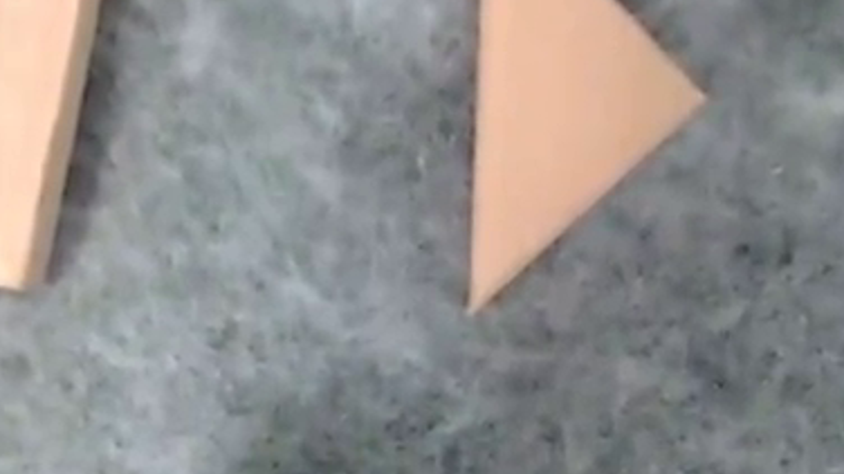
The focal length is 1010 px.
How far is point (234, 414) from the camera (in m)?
0.12
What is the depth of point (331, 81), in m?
0.12
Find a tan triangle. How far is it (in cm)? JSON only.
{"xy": [553, 86], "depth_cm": 11.2}
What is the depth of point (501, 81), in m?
0.11
